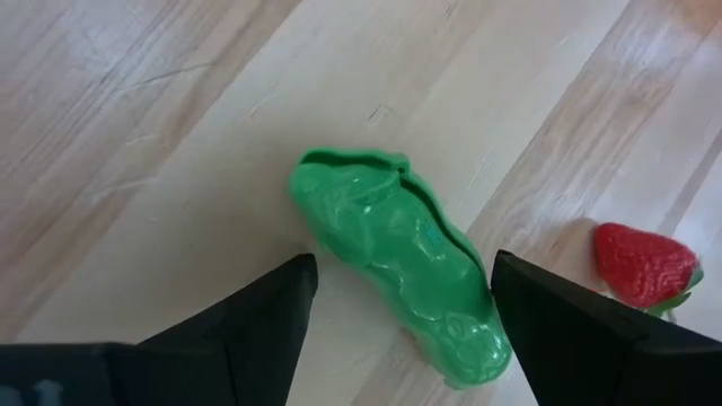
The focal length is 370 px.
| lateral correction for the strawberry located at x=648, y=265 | right |
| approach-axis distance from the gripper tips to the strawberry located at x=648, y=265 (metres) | 0.018 |
